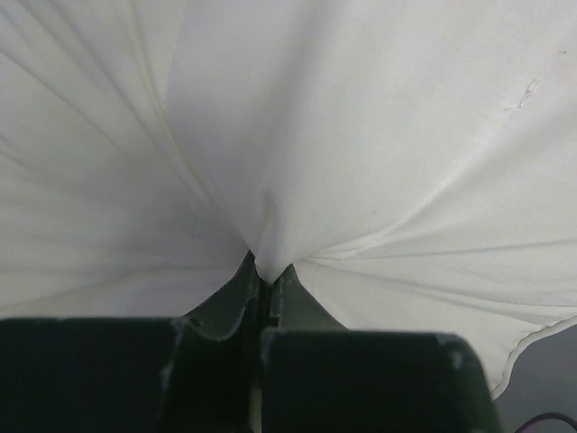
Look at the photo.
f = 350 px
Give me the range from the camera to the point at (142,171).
Around 0.157m
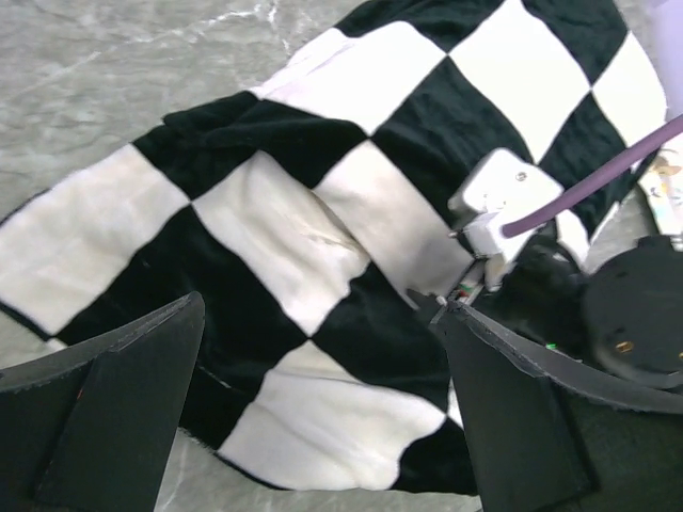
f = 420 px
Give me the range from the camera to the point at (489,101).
Around 0.425m
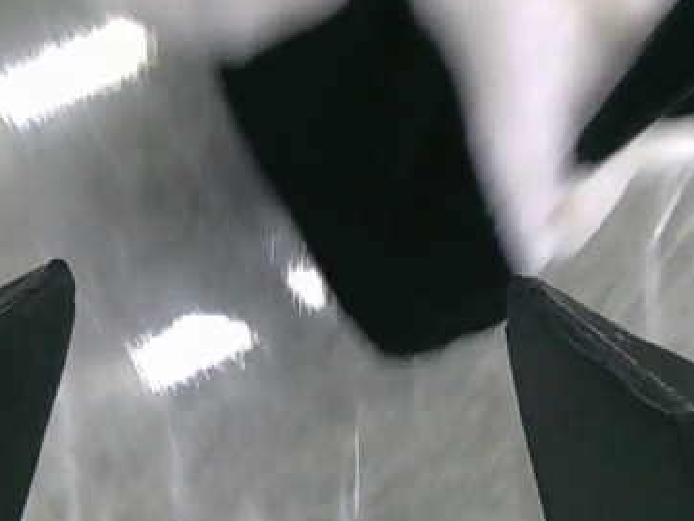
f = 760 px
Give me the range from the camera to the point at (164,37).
Around 0.249m
